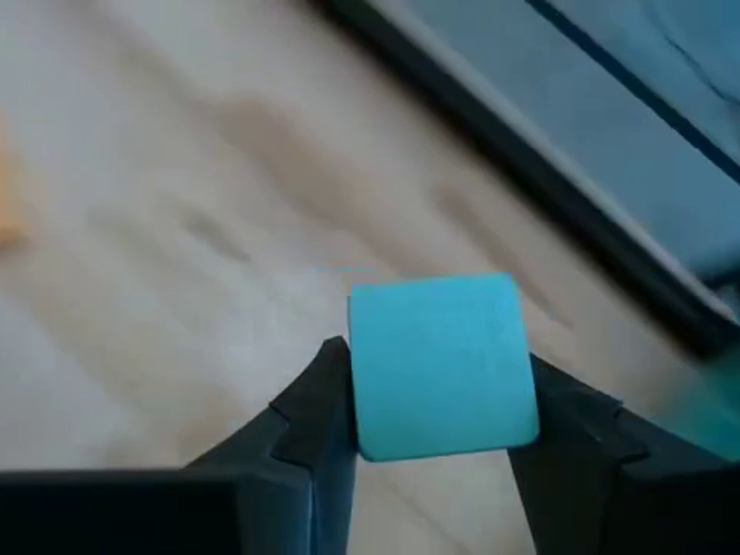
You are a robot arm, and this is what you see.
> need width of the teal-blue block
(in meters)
About 0.029 metres across.
